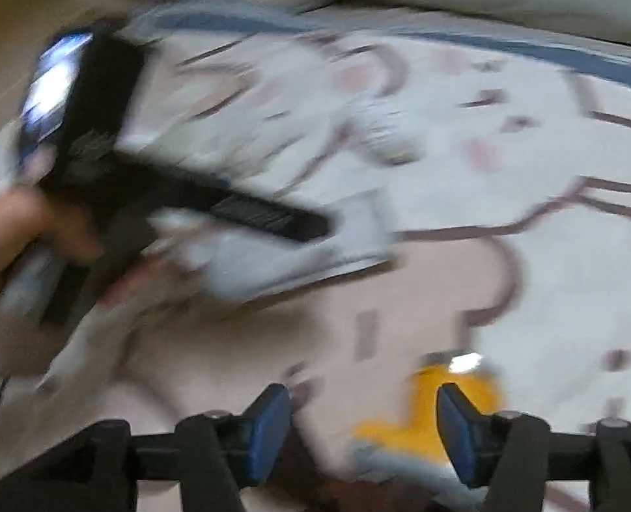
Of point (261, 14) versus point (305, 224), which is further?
point (261, 14)

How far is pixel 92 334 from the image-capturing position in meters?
0.35

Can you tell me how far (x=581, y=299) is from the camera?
0.28 meters

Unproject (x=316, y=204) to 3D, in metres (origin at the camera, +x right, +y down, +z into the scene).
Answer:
(0.001, -0.042, 0.394)

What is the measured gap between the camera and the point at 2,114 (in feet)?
2.30

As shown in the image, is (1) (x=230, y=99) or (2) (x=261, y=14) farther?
(2) (x=261, y=14)

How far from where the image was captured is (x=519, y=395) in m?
0.25

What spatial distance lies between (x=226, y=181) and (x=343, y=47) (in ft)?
1.20

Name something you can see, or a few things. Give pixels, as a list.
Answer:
- yellow headlamp (427, 408)
- pouch (292, 259)

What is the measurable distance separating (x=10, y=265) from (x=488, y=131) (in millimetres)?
380

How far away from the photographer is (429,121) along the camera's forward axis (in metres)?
0.43

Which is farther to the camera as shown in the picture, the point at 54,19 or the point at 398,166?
the point at 54,19

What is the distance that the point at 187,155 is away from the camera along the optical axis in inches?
19.53

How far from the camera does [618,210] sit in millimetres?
318

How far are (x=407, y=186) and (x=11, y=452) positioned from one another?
0.38 metres

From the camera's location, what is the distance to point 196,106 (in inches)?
21.93

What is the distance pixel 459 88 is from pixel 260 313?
29.0 cm

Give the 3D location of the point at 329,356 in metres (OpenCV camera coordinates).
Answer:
(0.008, 0.062, 0.298)
